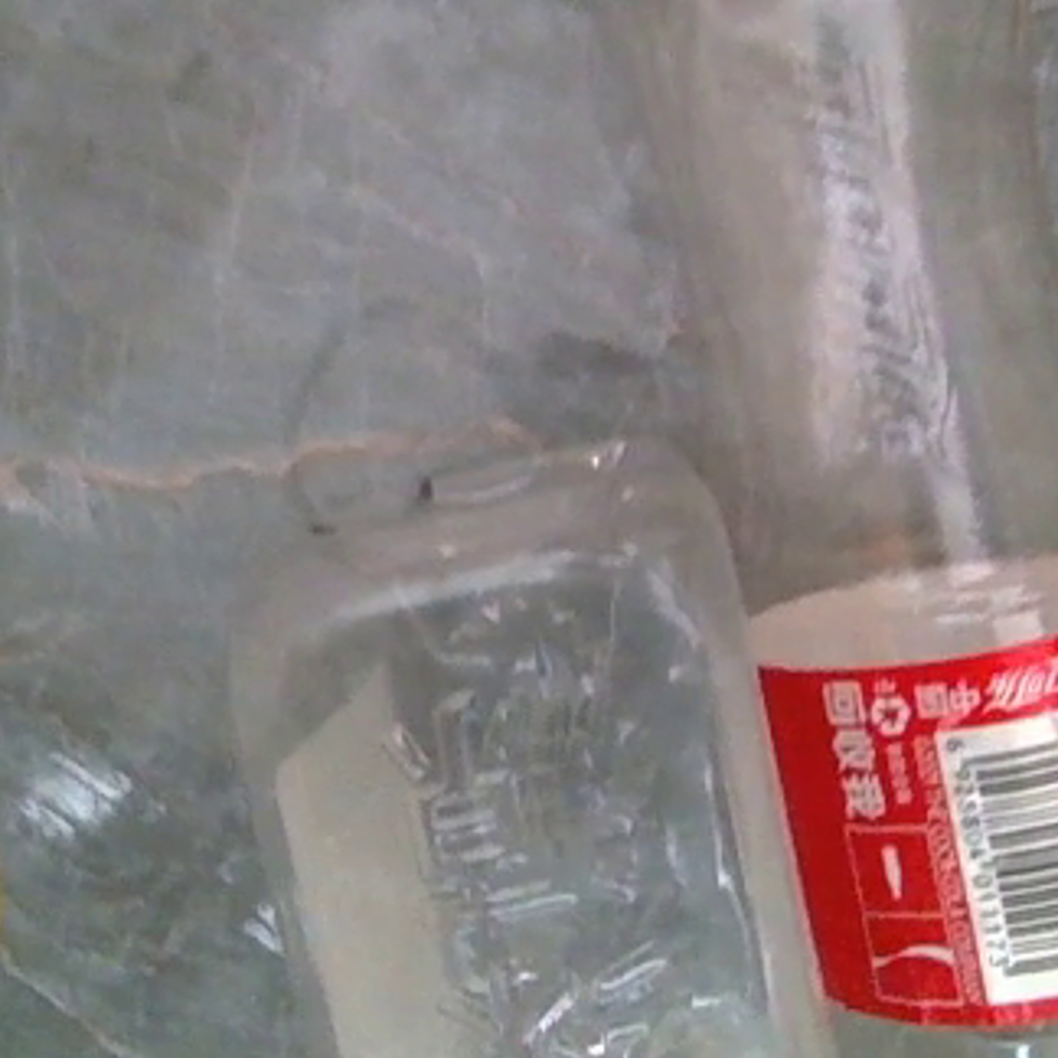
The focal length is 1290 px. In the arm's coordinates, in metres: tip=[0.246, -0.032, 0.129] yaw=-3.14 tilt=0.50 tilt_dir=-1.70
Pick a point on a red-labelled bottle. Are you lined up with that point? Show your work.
Red-labelled bottle: pixel (974, 811)
Spot straight below the gripper: (575, 608)
Gap right in the picture ≈ 0.047 m
Gap up in the picture ≈ -0.020 m
Picture right, in the arm's axes = (cos(yaw), sin(yaw)) = (cos(-3.14), sin(-3.14)) = (-1.000, -0.002)
Picture up, in the arm's axes = (-sin(yaw), cos(yaw)) = (0.002, -1.000)
Move = gap right × picture right + gap up × picture up = 0.047 × (-1.000, -0.002) + (-0.020) × (0.002, -1.000) = (-0.047, 0.020) m
Target = tip + move = (0.246, -0.032) + (-0.047, 0.020) = (0.199, -0.012) m
Distance to move = √((-0.047)² + 0.020²) = 0.051 m
Lined up (within 0.02 m)? 0.051 ≥ 0.02, so no
